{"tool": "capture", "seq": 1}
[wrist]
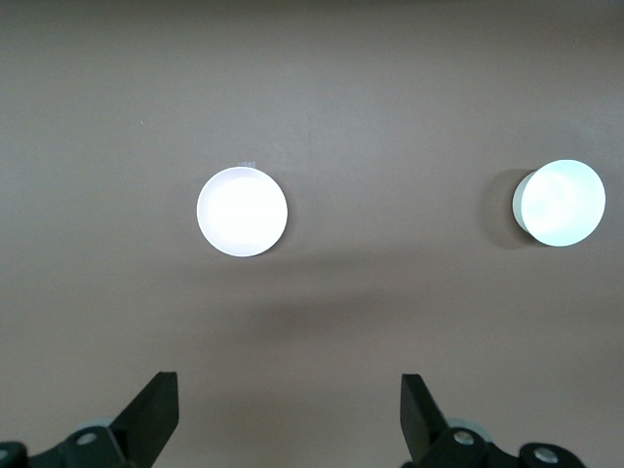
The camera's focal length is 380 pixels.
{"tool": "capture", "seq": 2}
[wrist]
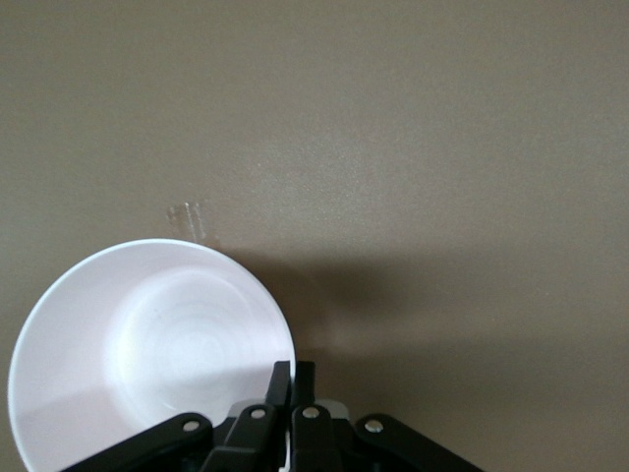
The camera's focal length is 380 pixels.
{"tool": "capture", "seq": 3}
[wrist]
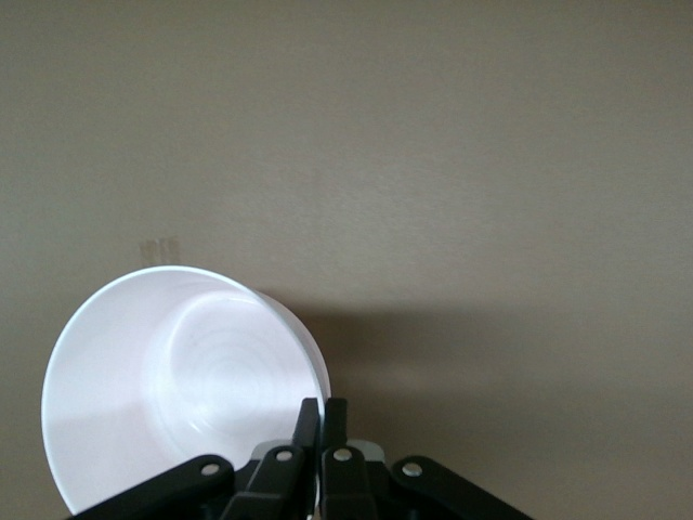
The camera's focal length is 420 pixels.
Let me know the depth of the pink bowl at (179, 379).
19.9 centimeters

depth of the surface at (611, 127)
23.6 centimeters

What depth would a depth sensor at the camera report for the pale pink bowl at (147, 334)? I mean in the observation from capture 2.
18.8 centimeters

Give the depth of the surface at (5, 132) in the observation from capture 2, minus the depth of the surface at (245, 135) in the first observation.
-34.1 centimeters

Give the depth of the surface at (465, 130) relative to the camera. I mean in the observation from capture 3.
23.8 centimeters

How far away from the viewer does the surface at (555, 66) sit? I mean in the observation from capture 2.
18.2 centimeters

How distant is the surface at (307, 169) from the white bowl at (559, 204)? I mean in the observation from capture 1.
36.9 centimeters

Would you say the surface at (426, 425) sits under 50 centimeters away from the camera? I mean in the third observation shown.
yes

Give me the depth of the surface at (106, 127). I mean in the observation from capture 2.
19.0 centimeters

